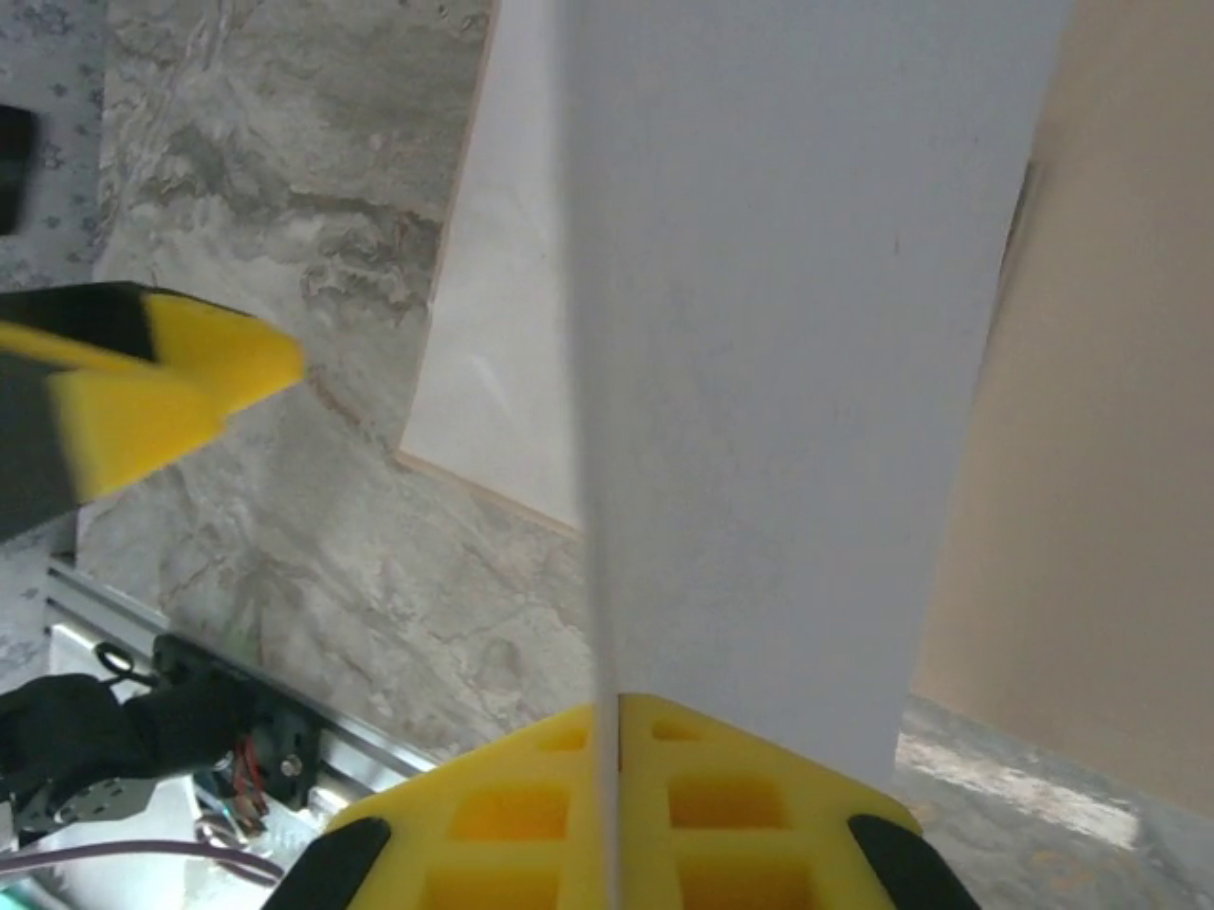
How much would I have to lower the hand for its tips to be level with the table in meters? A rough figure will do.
about 0.23 m

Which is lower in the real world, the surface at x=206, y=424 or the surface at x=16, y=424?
the surface at x=206, y=424

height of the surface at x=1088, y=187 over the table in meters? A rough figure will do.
about 0.00 m

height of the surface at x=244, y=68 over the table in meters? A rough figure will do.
about 0.00 m

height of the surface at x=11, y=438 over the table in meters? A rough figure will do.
about 0.24 m

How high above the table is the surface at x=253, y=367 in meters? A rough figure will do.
about 0.14 m

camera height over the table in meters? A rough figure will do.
about 0.31 m

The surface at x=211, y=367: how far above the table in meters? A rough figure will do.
about 0.15 m

